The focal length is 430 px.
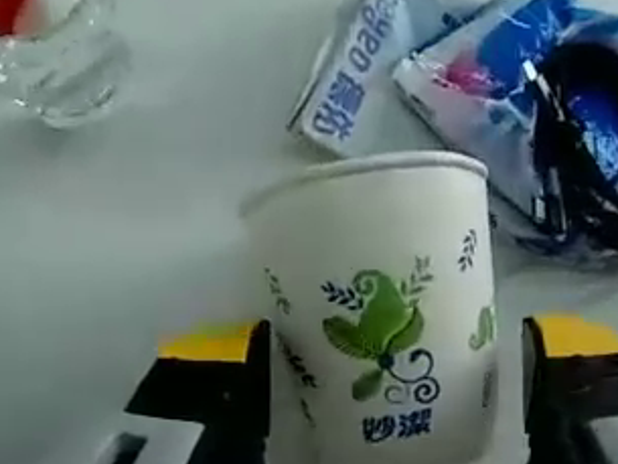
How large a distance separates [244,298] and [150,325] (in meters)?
0.036

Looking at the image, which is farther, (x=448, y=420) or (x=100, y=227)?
(x=100, y=227)

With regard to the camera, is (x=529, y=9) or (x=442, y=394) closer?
(x=442, y=394)

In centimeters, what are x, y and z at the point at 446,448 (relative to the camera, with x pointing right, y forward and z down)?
(3.0, 9.3, 5.6)

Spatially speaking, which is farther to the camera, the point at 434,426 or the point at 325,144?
the point at 325,144

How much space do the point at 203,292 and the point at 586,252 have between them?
5.86 inches

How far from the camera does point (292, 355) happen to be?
10.8 cm

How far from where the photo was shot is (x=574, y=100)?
15.5cm

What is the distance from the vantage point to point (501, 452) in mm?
138

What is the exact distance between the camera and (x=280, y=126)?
6.55 inches

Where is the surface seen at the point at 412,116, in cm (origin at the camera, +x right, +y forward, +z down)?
(4.1, 16.3, -4.6)

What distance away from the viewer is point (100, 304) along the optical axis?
142mm

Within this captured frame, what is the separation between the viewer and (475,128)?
141 millimetres

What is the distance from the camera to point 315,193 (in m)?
0.098

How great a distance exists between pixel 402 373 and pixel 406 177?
0.150 feet

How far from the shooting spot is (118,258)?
5.80 inches

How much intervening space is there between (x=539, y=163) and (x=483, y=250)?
0.168 ft
